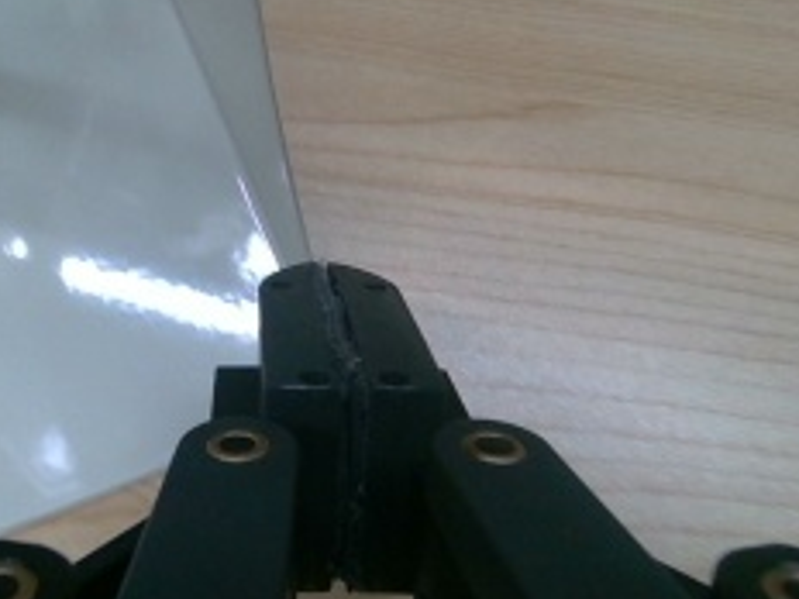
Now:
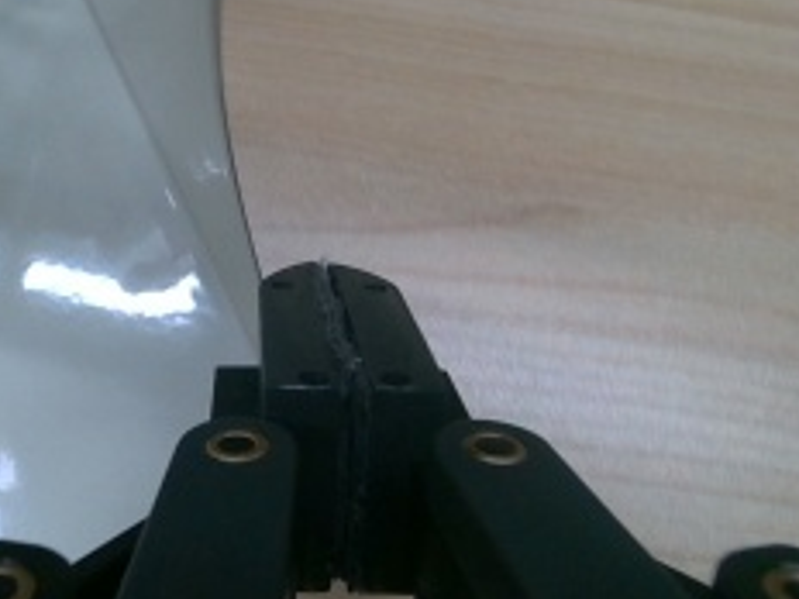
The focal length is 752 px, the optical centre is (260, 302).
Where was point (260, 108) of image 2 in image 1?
[287, 21]
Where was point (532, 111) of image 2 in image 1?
[540, 23]
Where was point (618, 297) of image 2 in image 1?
[615, 181]
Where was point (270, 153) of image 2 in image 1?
[294, 58]
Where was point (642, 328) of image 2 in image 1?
[637, 207]
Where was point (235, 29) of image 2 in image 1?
out of view
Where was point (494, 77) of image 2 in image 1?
out of view
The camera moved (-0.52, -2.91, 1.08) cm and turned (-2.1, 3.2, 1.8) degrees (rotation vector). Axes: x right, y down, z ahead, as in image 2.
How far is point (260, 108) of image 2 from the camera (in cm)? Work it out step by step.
Match in image 1: (287, 21)
Lens distortion: small
Without the rotation = (287, 21) rotated by (2.1, -3.2, -1.8) degrees = (236, -11)
Parallax in y = -11 - 108 = -119 px
Pixels from centre = -11 - 302 = -313 px
Depth = (focal length * move down - pixels from centre * move ahead) / parallax = (752 * (-2.91) - (-313) * 1.08) / (-119) = (-2188.32 - (-338.04)) / (-119) = -1850.28 / (-119) = 15.5 cm
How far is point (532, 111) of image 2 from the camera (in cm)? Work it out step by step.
Match in image 1: (540, 23)
Lens distortion: small
Without the rotation = (540, 23) rotated by (2.1, -3.2, -1.8) degrees = (488, -11)
Parallax in y = -11 - 111 = -122 px
Pixels from centre = -11 - 302 = -313 px
Depth = (focal length * move down - pixels from centre * move ahead) / parallax = (752 * (-2.91) - (-313) * 1.08) / (-122) = (-2188.32 - (-338.04)) / (-122) = -1850.28 / (-122) = 15.2 cm
